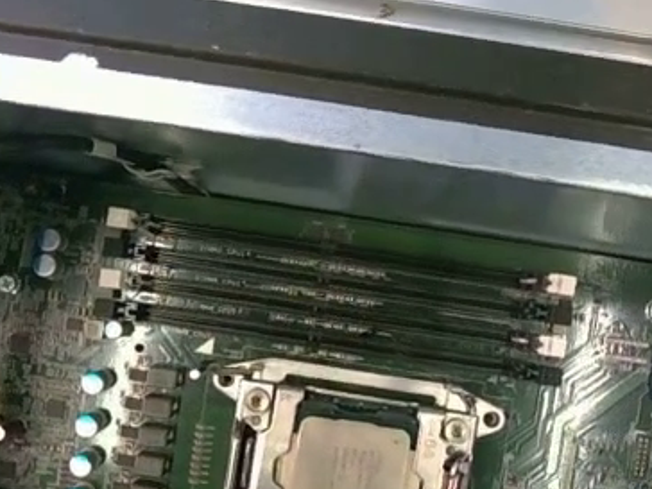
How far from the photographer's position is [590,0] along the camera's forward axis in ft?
0.937

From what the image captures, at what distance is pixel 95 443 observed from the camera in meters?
0.246

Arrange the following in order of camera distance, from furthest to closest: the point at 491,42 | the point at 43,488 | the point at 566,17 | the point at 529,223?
the point at 566,17 → the point at 43,488 → the point at 529,223 → the point at 491,42

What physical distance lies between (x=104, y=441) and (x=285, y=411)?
0.066m

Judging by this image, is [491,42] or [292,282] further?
[292,282]

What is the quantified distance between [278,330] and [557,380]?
3.78 inches

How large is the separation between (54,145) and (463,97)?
0.136m

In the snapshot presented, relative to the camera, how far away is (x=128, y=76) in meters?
0.103

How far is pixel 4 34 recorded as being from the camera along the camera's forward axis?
10.4 cm

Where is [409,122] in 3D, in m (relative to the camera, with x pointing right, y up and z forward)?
(0.012, 0.017, 0.103)

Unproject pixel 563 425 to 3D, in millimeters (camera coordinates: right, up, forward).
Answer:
(84, -64, 247)

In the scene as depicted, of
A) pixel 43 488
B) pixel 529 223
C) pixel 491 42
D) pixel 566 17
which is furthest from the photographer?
pixel 566 17

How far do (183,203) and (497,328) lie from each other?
0.118 meters

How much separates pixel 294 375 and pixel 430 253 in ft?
0.209

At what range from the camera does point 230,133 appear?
103mm

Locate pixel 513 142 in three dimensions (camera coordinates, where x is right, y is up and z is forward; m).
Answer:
(0.027, 0.014, 0.103)

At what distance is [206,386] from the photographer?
247 mm

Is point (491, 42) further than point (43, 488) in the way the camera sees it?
No

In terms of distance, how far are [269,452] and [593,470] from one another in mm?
114

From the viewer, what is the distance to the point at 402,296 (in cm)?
24.9

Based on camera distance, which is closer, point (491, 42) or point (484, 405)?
point (491, 42)

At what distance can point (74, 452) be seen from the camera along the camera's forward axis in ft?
0.804

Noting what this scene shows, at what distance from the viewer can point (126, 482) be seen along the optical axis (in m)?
0.244
